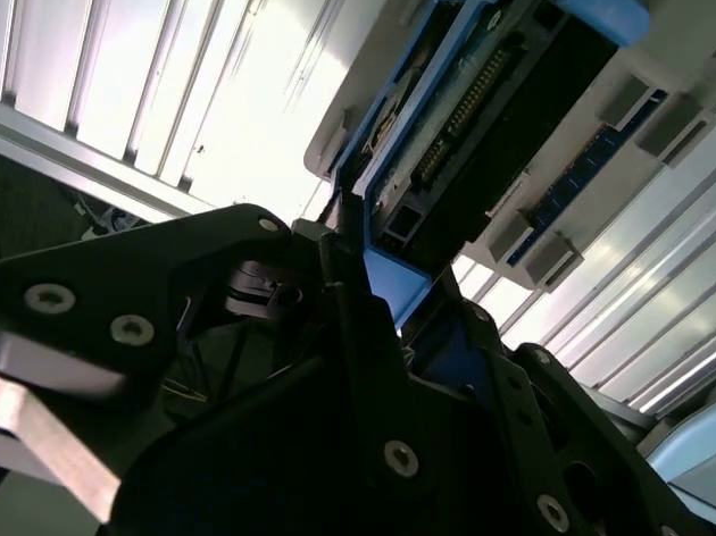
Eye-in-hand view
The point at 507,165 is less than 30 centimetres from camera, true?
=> Yes.
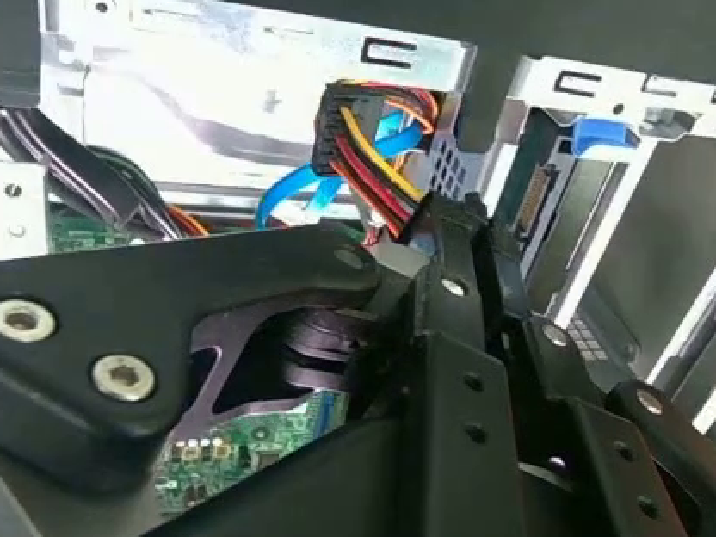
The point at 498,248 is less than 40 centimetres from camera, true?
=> Yes.
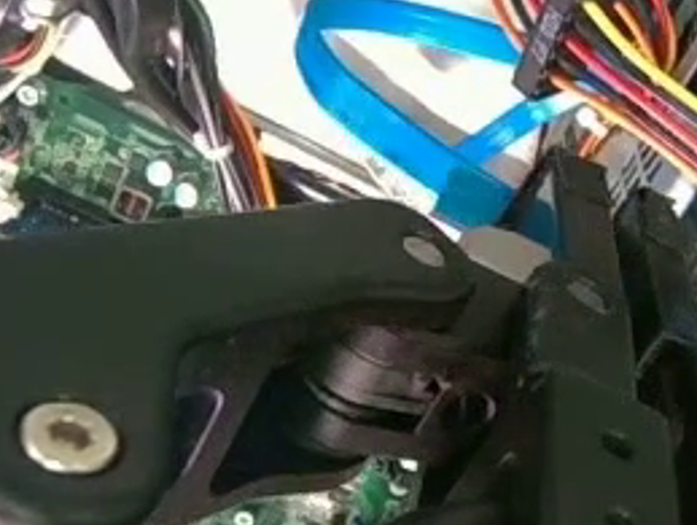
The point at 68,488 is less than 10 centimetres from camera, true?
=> Yes.
